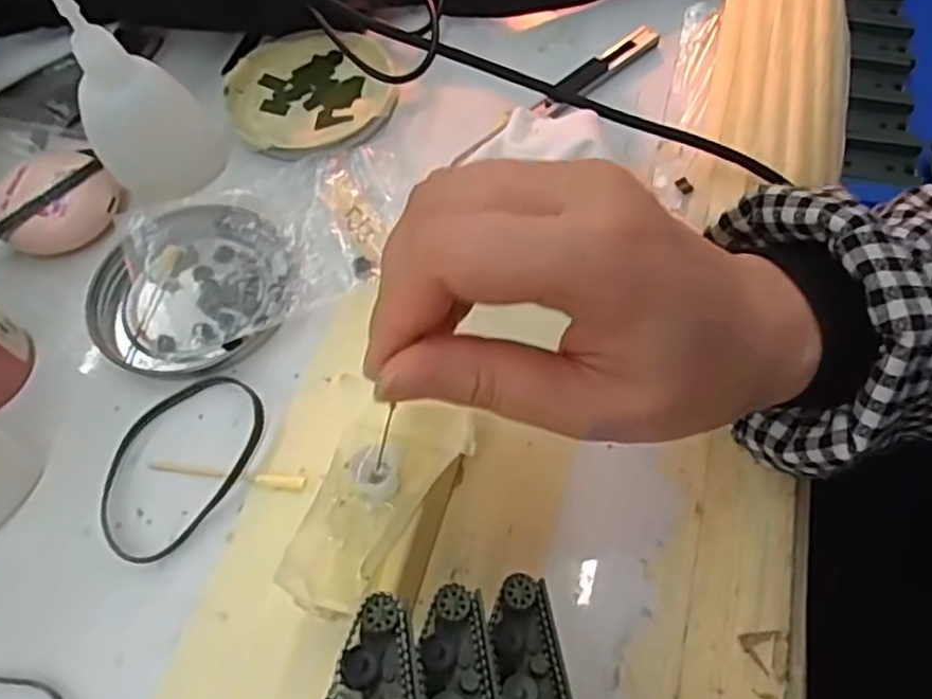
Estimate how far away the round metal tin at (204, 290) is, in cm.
30.8
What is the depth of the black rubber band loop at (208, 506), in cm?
27.7
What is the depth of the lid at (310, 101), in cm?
36.5
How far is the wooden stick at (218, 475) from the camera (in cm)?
27.5
